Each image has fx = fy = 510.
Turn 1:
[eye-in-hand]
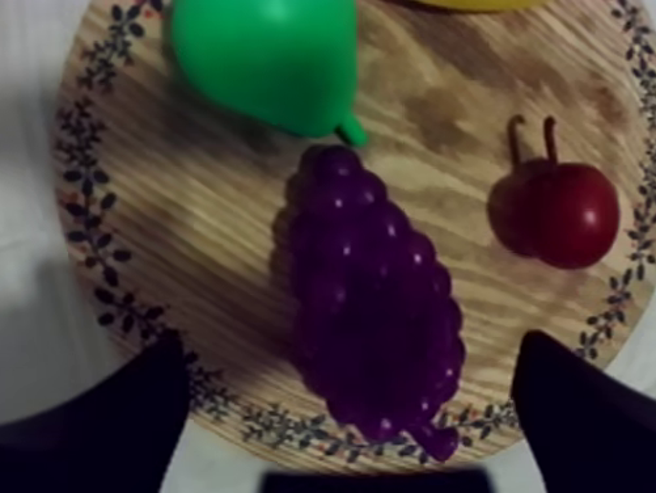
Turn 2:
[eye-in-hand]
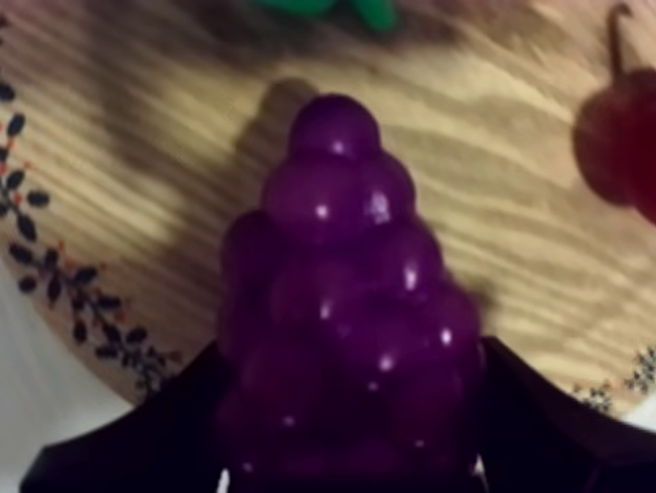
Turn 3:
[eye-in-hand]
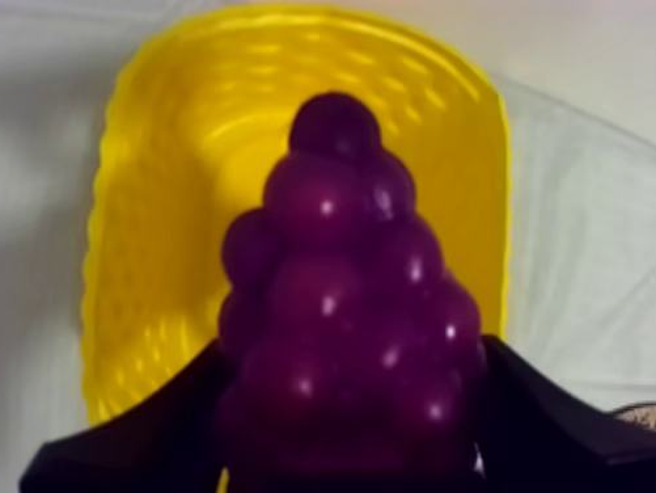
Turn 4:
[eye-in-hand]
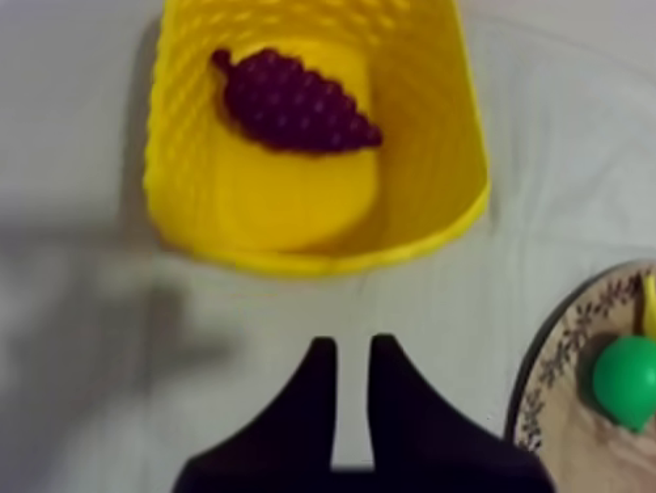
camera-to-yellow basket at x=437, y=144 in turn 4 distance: 321 millimetres
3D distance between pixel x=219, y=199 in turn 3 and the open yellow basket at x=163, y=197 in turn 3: 46 millimetres
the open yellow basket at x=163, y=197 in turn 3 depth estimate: 279 millimetres
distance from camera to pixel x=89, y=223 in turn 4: 355 millimetres
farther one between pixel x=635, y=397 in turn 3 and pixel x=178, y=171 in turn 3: pixel x=635, y=397 in turn 3
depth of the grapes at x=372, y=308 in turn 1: 183 millimetres
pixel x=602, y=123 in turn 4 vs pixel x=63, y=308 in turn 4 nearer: pixel x=63, y=308 in turn 4
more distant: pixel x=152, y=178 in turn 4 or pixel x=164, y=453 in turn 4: pixel x=164, y=453 in turn 4
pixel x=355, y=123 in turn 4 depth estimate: 368 millimetres
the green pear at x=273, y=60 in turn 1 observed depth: 162 millimetres
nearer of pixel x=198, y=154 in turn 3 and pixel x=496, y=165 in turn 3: pixel x=496, y=165 in turn 3
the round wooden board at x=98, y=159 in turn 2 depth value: 137 millimetres
